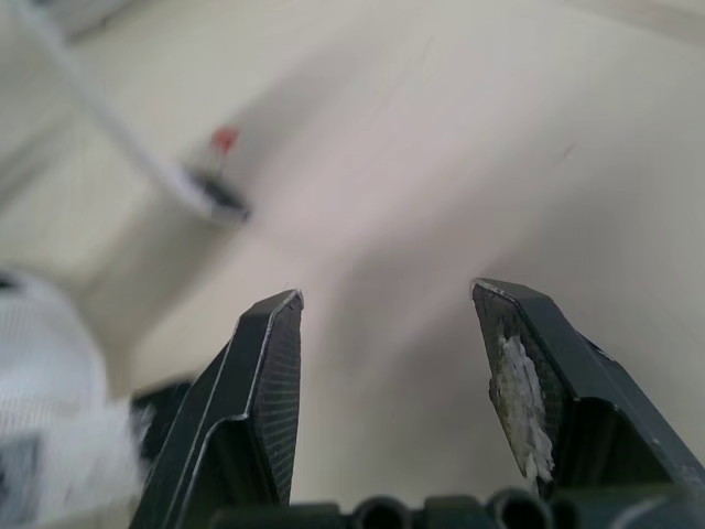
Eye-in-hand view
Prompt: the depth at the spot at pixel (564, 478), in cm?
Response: 6.6 cm

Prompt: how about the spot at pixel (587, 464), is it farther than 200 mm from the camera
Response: no

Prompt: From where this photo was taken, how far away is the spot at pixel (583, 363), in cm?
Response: 6.6 cm

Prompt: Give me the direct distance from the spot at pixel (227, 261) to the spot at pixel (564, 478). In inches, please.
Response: 5.1 in

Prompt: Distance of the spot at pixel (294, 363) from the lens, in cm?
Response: 8.5 cm

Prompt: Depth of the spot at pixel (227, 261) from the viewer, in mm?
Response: 161 mm

